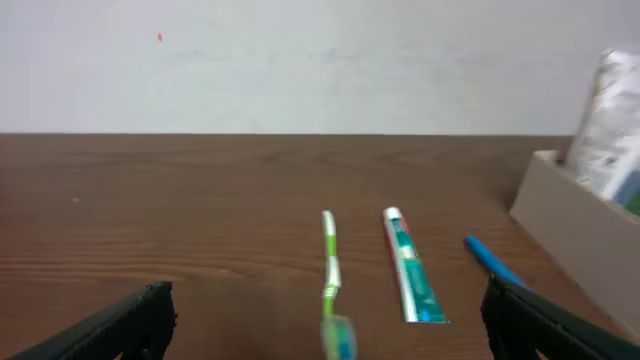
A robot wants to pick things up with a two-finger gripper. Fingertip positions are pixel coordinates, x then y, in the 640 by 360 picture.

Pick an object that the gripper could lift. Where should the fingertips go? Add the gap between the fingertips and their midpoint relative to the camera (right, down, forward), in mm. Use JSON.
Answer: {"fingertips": [[382, 262], [422, 259]], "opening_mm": 44, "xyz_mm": [83, 83, 337]}

